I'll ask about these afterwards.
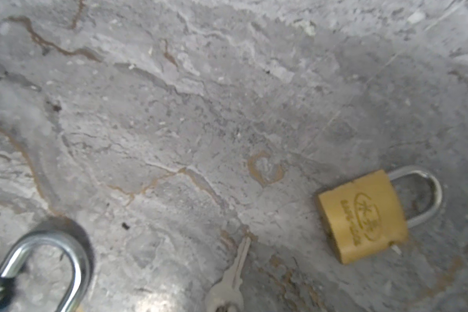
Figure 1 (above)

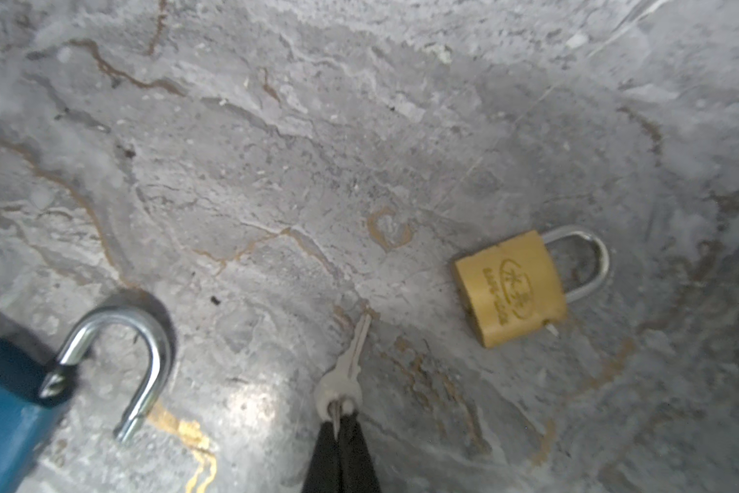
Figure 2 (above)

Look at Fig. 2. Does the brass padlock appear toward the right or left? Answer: Right.
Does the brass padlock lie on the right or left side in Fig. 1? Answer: Right.
